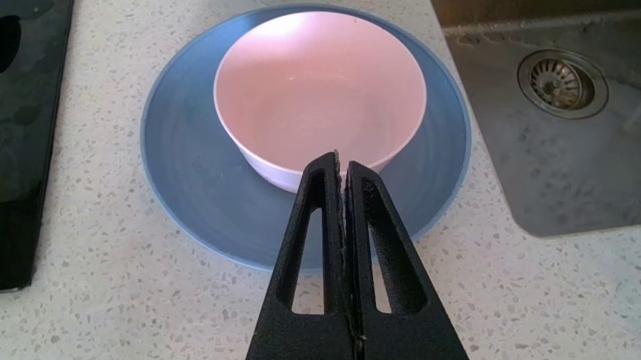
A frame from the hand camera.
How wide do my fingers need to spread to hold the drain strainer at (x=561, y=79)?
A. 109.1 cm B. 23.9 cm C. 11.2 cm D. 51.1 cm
C. 11.2 cm
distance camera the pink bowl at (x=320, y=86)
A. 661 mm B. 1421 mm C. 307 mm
C. 307 mm
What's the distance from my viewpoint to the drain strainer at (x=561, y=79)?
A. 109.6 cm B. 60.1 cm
B. 60.1 cm
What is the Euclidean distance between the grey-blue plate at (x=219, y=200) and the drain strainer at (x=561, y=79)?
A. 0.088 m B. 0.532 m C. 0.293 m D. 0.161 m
B. 0.532 m
